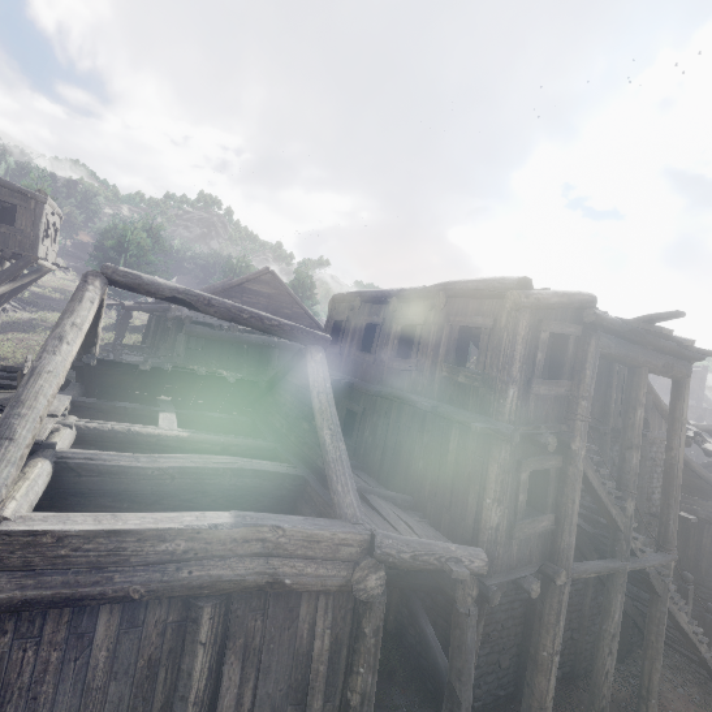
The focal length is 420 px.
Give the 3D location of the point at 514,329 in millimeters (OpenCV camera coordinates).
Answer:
(3133, -513, 8051)

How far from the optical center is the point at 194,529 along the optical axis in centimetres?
517

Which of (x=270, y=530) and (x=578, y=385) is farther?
(x=578, y=385)

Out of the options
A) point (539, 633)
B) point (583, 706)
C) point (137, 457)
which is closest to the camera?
point (137, 457)

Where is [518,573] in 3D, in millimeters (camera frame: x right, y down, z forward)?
(3171, 4205, 8171)

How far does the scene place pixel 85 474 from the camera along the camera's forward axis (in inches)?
260

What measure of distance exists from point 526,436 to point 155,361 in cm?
1851

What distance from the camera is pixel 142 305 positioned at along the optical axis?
24970 millimetres

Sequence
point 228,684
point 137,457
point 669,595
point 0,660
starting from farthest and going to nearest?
point 669,595
point 137,457
point 228,684
point 0,660

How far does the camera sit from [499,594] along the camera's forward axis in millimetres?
7634

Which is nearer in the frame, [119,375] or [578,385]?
[578,385]

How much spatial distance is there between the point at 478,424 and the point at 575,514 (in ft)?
10.6

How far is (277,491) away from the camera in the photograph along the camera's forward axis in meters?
7.92

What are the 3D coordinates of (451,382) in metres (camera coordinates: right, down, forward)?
(2.17, 0.58, 9.39)

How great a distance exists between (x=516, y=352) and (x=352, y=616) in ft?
17.3

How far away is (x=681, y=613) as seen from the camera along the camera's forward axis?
456 inches

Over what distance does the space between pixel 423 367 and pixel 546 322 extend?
3.14m

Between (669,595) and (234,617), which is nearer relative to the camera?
(234,617)

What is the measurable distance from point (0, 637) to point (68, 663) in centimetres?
72

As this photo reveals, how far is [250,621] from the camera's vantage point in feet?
18.3

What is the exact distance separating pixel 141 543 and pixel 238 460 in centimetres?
310

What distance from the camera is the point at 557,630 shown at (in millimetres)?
8737

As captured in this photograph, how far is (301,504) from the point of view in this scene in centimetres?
799
